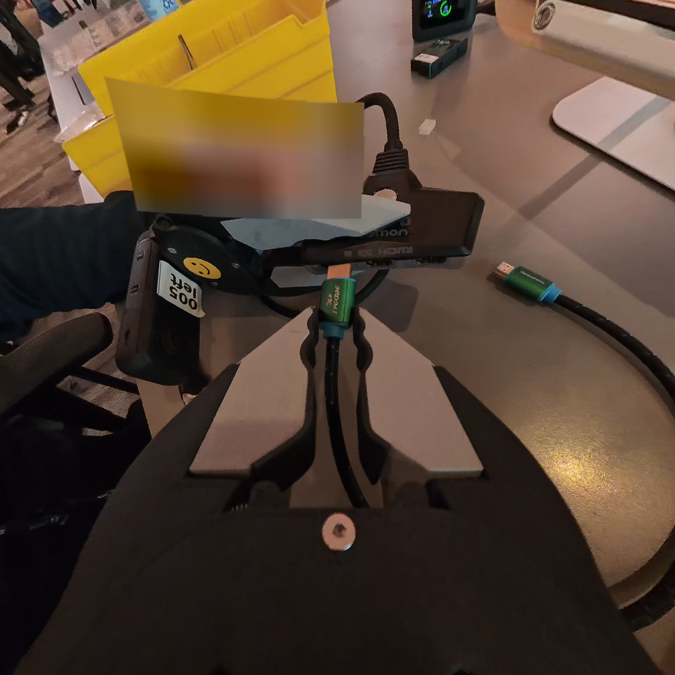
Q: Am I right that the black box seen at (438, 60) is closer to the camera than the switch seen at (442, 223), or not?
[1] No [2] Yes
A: [1] No
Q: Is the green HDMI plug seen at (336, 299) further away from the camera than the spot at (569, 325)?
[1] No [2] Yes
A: [1] No
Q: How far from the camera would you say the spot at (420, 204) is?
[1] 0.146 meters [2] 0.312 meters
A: [1] 0.146 meters
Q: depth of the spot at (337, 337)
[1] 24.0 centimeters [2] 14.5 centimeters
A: [2] 14.5 centimeters
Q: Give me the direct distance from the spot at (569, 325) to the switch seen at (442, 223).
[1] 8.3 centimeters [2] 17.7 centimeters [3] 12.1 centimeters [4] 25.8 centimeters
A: [3] 12.1 centimeters
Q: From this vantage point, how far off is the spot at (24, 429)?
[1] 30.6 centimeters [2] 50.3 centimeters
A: [1] 30.6 centimeters
